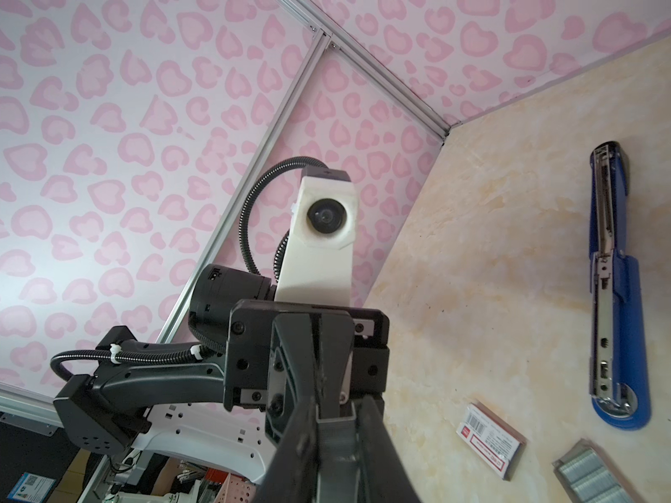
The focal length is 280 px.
### How far does the surface at (563, 465) lie from the point of view of this shot?
(1) 255mm
(2) 70mm
(3) 134mm
(1) 255mm

### At what distance from the camera does the surface at (115, 151) appear?
(1) 1102mm
(2) 621mm
(3) 350mm
(2) 621mm

### Is the surface at (379, 282) nearer to the camera than the surface at (620, 293), or the other way round?
(1) the surface at (379, 282)
(2) the surface at (620, 293)
(2) the surface at (620, 293)

